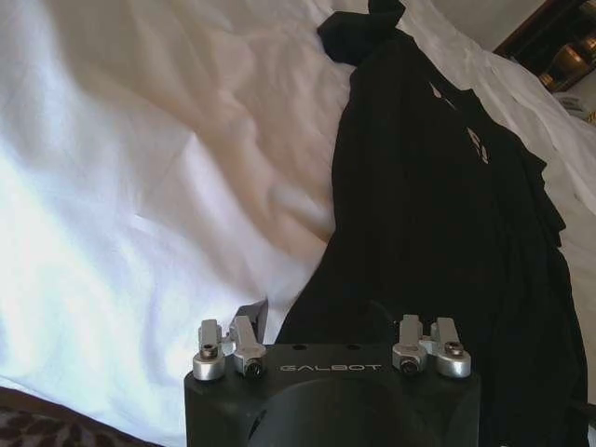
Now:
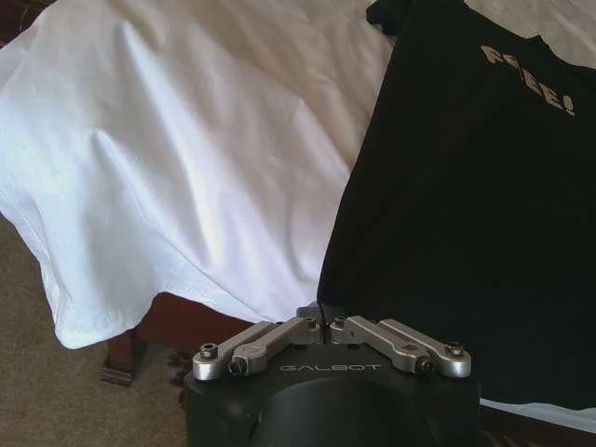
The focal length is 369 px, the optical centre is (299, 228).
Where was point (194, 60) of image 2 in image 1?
[14, 47]
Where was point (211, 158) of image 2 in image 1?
[26, 210]
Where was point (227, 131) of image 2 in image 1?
[60, 171]
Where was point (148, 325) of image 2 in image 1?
out of view
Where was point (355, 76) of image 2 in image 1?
[281, 110]
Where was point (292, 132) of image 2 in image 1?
[175, 182]
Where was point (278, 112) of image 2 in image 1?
[157, 149]
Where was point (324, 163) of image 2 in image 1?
[216, 230]
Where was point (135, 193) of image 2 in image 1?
out of view
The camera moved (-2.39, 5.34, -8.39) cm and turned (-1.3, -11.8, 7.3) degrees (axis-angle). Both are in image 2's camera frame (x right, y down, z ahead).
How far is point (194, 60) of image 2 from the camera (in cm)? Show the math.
Same point in image 1: (14, 47)
Lens distortion: small
Without the rotation = (14, 47) rotated by (1.3, 11.8, -7.3) degrees = (100, 89)
Parallax in x = 100 - 194 = -94 px
Pixels from centre = 100 - 299 = -199 px
Depth = (focal length * move right - pixels from centre * move ahead) / parallax = (369 * (-2.39) - (-199) * (-8.39)) / (-94) = (-881.91 - 1669.61) / (-94) = -2551.52 / (-94) = 27.1 cm
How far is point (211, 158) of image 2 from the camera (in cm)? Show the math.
Same point in image 1: (26, 210)
Lens distortion: small
Without the rotation = (26, 210) rotated by (1.3, 11.8, -7.3) degrees = (129, 231)
Parallax in x = 129 - 211 = -82 px
Pixels from centre = 129 - 299 = -170 px
Depth = (focal length * move right - pixels from centre * move ahead) / parallax = (369 * (-2.39) - (-170) * (-8.39)) / (-82) = (-881.91 - 1426.3) / (-82) = -2308.21 / (-82) = 28.1 cm
